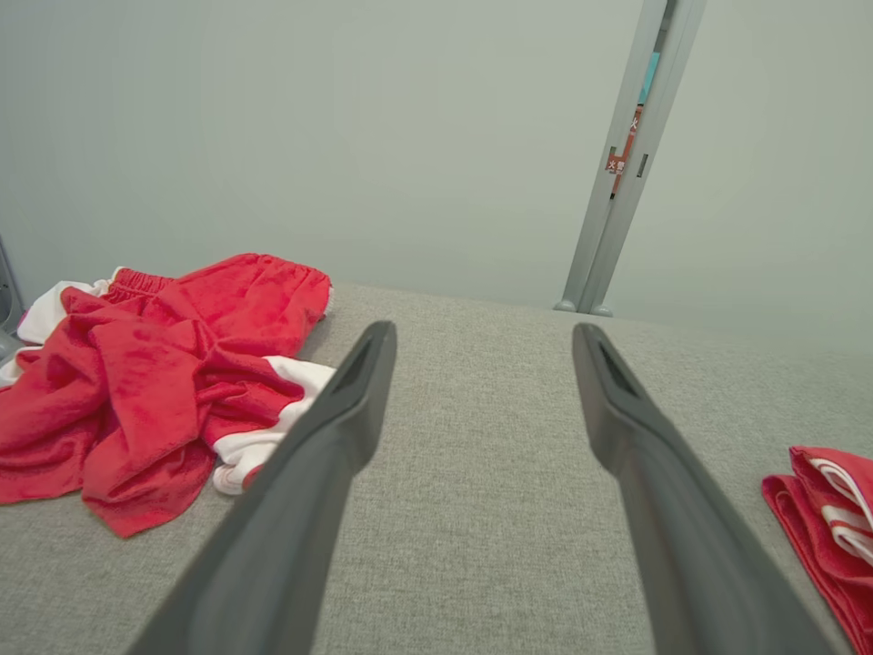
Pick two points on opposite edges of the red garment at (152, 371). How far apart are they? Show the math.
Physical size: about 21.0 cm
Opposite edges: (19, 500), (273, 257)
Size in pixels = sqrt((273 - 19)^2 + (500 - 257)^2) = 352 px
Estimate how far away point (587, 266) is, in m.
0.750
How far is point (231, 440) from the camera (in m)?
0.220
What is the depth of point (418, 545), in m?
0.210
